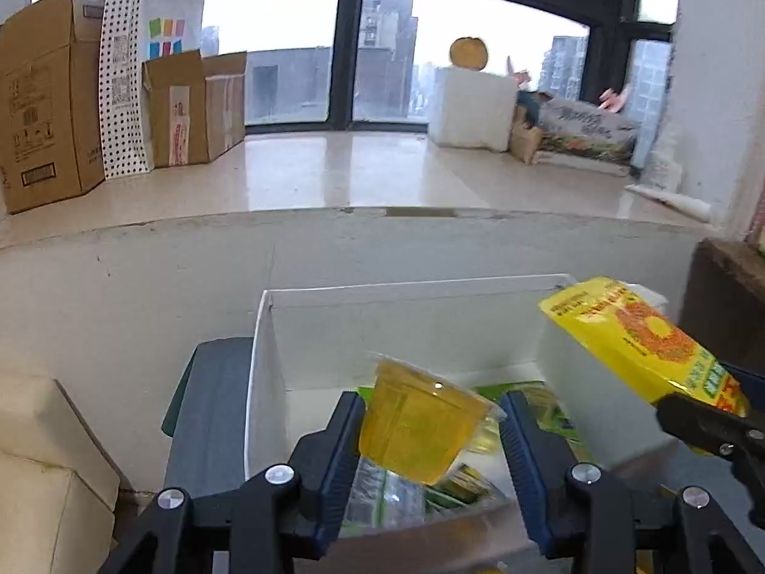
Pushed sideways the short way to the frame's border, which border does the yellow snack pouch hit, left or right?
right
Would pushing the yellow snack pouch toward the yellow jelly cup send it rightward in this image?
no
